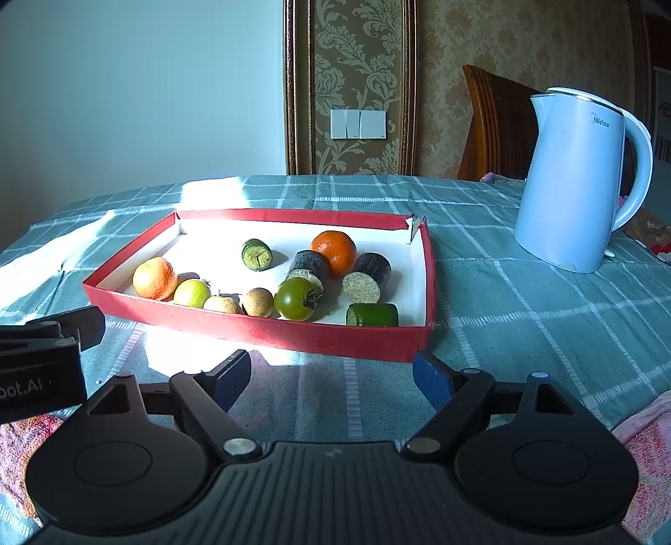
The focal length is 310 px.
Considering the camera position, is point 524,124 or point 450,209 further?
point 524,124

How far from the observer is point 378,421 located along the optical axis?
0.561ft

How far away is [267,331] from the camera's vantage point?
0.208m

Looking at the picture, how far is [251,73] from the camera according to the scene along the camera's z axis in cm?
71.2

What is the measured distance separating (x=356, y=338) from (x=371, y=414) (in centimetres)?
5.0

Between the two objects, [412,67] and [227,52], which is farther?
[412,67]

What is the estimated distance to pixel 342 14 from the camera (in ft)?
2.130

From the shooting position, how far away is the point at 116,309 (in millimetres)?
235

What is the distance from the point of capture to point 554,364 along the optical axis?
19.7cm

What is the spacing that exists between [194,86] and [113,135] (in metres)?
0.288

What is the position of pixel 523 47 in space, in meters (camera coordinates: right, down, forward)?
(0.815, -0.984, 0.867)

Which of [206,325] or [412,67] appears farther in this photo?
[412,67]

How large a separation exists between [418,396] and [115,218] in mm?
574

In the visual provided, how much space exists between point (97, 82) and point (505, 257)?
3.585 feet

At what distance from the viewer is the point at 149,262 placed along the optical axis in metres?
0.259

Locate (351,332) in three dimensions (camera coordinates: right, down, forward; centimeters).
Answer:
(1.2, 3.4, 19.5)

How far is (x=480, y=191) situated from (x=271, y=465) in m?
0.670

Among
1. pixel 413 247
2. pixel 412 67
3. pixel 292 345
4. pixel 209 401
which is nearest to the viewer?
pixel 209 401

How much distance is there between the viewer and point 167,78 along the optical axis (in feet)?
2.170

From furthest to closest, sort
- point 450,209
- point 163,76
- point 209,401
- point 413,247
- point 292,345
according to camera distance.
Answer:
point 163,76, point 450,209, point 413,247, point 292,345, point 209,401

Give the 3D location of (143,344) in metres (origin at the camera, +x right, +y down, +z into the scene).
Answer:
(-0.154, 0.054, 0.220)

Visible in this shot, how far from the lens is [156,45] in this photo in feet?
1.957

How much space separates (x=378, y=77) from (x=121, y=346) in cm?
91.2
